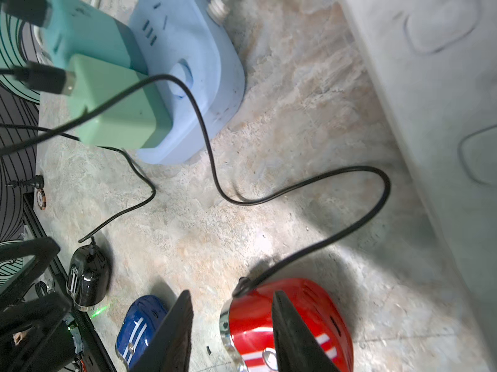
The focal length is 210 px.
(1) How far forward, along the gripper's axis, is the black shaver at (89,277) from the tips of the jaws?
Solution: The black shaver at (89,277) is 0.113 m ahead.
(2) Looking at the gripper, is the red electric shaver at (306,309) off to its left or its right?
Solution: right
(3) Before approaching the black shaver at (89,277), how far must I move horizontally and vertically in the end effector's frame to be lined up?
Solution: It's 0.168 m to the left and 0.118 m down in the gripper's frame.
